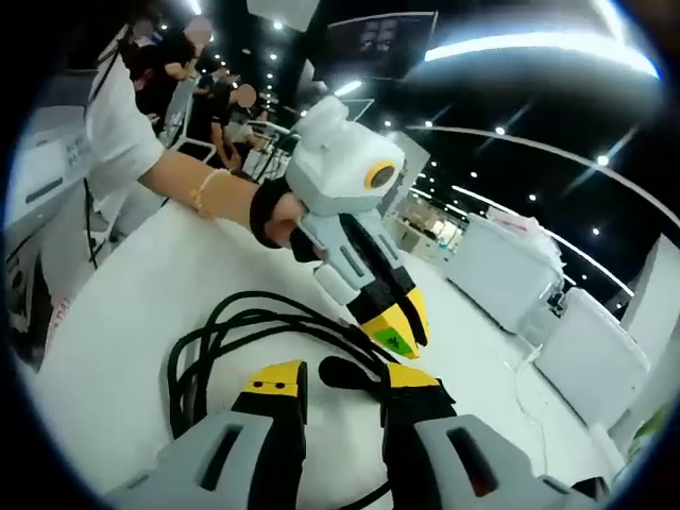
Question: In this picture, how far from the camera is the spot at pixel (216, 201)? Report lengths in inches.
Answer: Its depth is about 8.2 inches.

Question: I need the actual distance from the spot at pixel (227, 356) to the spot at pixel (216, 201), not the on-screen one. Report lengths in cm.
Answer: The distance is about 17.2 centimetres.

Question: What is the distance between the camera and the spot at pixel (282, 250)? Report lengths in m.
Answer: The camera is 0.282 metres from the spot at pixel (282, 250).

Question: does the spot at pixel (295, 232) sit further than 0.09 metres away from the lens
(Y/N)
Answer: Y

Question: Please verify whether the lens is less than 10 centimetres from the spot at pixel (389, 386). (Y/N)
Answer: Y

